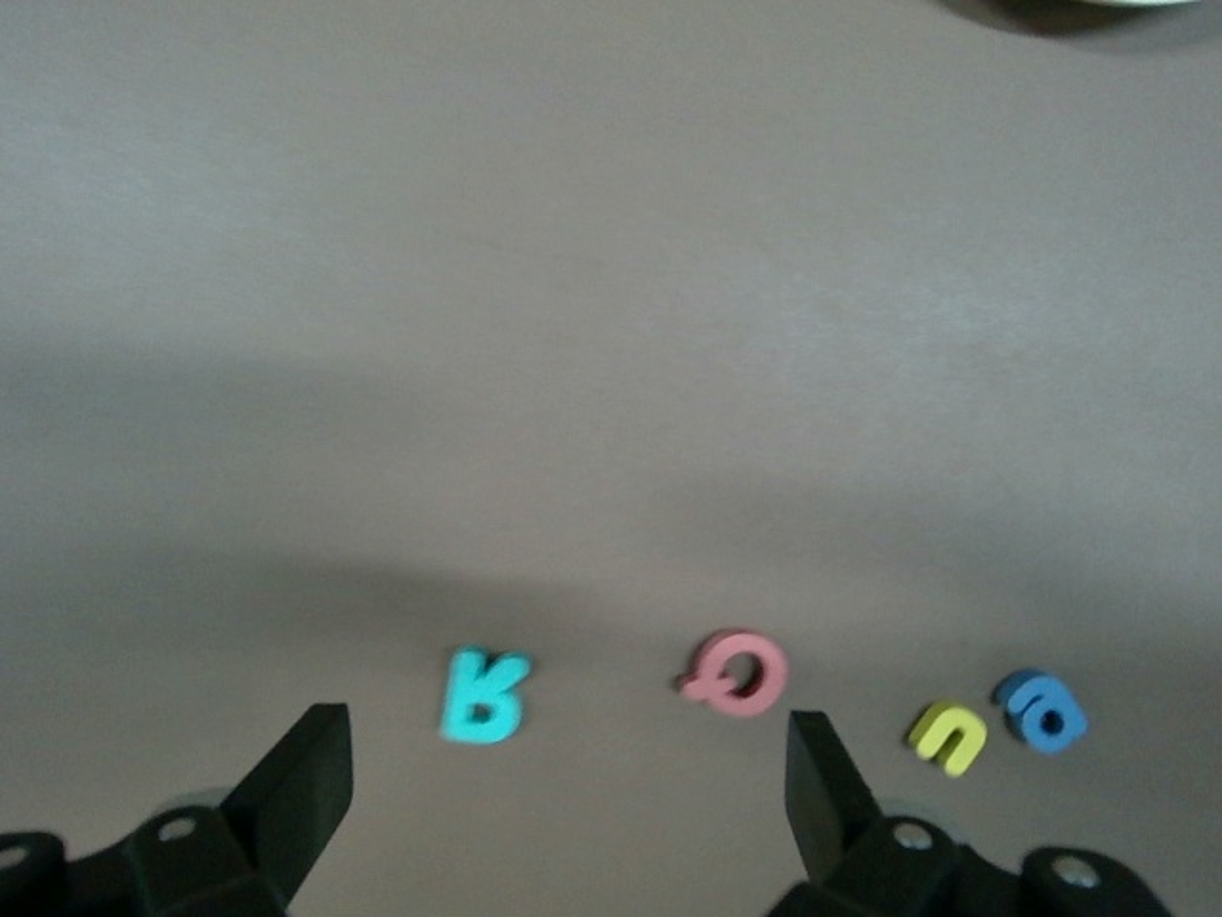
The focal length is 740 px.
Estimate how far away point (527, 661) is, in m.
0.268
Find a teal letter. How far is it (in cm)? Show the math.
Pixel: (482, 715)
Edges: (477, 743), (491, 664)
Size in the image = √((491 − 477)² + (743 − 664)²) = 80 px
Actual size ≈ 3.0 cm
Depth = focal length × actual size / size in the image = 740 × 3.0 / 80 = 27.8 cm
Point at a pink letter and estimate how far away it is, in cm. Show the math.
Pixel: (707, 686)
Edges: (695, 654), (781, 691)
Size in the image = √((781 − 695)² + (691 − 654)²) = 94 px
Actual size ≈ 3.5 cm
Depth = focal length × actual size / size in the image = 740 × 3.5 / 94 = 27.6 cm
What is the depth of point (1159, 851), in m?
0.307
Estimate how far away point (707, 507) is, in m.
0.271
